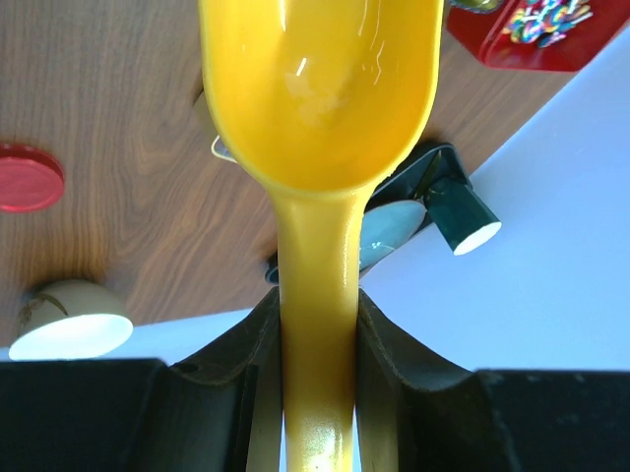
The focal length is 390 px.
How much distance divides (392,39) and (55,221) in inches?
14.76

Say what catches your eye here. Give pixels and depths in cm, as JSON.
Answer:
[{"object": "yellow scoop", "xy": [320, 88], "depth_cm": 10.4}]

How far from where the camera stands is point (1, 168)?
0.28m

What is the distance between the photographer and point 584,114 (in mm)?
559

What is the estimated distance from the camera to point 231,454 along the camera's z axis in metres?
0.06

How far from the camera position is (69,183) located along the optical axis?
331mm

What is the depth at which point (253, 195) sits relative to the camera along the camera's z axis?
457mm

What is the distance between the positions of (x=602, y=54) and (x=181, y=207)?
1.989 ft

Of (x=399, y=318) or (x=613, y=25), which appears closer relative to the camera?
(x=613, y=25)

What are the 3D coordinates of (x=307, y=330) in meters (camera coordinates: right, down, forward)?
(-0.004, 0.024, 0.104)

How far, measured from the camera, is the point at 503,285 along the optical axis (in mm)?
649

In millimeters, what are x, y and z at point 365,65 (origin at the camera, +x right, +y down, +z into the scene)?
(12, -48, 104)

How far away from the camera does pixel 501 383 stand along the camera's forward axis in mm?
33

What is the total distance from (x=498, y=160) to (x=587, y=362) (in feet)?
2.27

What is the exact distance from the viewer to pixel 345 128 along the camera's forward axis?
0.342 ft

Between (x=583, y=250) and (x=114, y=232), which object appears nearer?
(x=114, y=232)

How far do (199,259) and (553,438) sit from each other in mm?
523

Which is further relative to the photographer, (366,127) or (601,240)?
(601,240)
